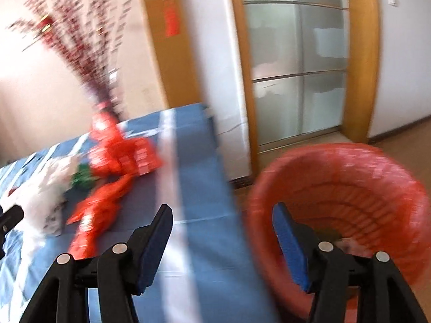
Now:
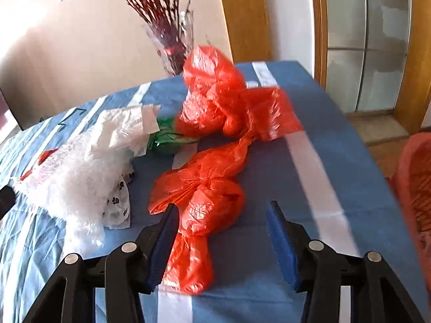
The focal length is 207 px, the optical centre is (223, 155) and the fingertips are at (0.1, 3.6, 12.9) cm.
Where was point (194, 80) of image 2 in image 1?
[95, 137]
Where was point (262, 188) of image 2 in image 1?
[134, 206]
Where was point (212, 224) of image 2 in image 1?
[95, 230]
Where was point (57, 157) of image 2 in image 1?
[19, 192]
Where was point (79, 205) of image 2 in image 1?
[32, 222]
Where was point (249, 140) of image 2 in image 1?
[128, 175]
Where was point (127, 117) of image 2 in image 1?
[60, 164]
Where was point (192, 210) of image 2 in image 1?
[85, 220]
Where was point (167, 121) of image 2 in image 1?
[86, 165]
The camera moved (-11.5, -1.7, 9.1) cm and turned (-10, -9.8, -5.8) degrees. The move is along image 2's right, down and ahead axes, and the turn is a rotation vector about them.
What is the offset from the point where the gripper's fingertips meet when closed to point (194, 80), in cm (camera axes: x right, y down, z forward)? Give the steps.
In image 1: (95, 137)
Lens distortion: too large to triangulate
Depth by eye ≈ 21.7 cm
Right of the camera ≈ -3.1 cm
Down from the camera ≈ -8.3 cm
From the fingertips = (right, down, depth) - fingertips = (-3.1, -8.3, 21.7) - (0.1, 3.6, 12.9) = (-3.2, -11.9, 8.8) cm
Would the fingertips close on that exact spot? no
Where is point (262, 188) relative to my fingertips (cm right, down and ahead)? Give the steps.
In image 1: (134, 206)
Lens distortion: too large to triangulate
Depth by eye ≈ 18.8 cm
Right of the camera = (x - centre x) · depth / focal length = (262 - 223) · 18.8 / 207 = 3.5 cm
Down from the camera = (y - centre y) · depth / focal length = (188 - 155) · 18.8 / 207 = 3.0 cm
From the fingertips = (right, down, depth) - fingertips = (3.5, 3.0, 18.8) - (0.1, 3.6, 12.9) = (3.4, -0.6, 5.9) cm
Would the fingertips close on that exact spot? no
